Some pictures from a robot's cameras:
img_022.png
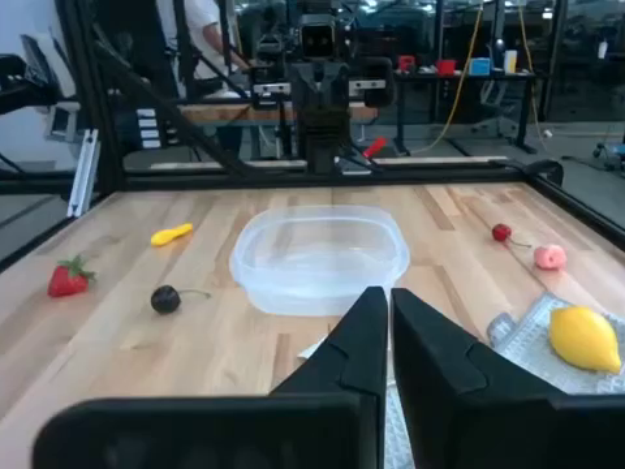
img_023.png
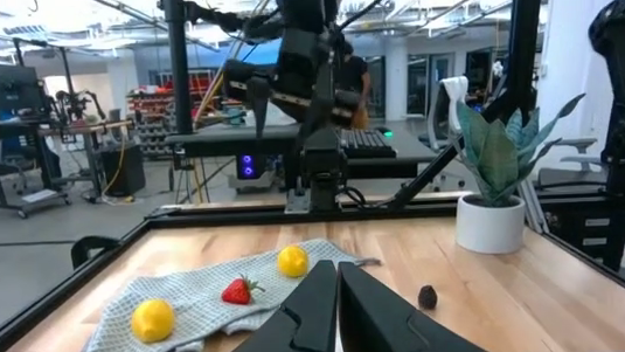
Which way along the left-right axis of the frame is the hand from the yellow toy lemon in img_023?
right
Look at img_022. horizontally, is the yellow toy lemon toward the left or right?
right
